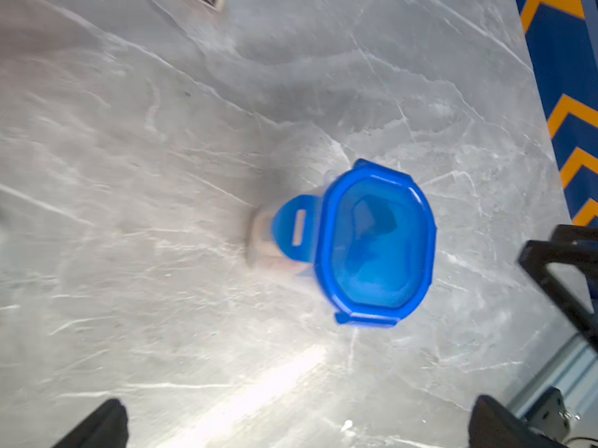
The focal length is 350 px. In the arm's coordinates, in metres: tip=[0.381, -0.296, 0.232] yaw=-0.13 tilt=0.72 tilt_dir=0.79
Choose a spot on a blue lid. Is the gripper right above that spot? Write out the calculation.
Blue lid: pixel (376, 224)
Going straight down, the gripper lands at: (177, 304)
Error right in the picture ~ 0.093 m
Error up in the picture ~ 0.055 m
Picture right, in the arm's axes = (cos(yaw), sin(yaw)) = (cos(-0.13), sin(-0.13)) = (0.992, -0.130)
Picture up, in the arm's axes = (-sin(yaw), cos(yaw)) = (0.130, 0.992)
Move = error right * picture right + error up * picture up = 0.093 * (0.992, -0.130) + 0.055 * (0.130, 0.992) = (0.099, 0.042) m
New position = tip + move = (0.381, -0.296) + (0.099, 0.042) = (0.480, -0.254) m
Distance to move = sqrt(0.099**2 + 0.042**2) = 0.108 m
Lined up (within 0.02 m)? 0.108 >= 0.02, so no
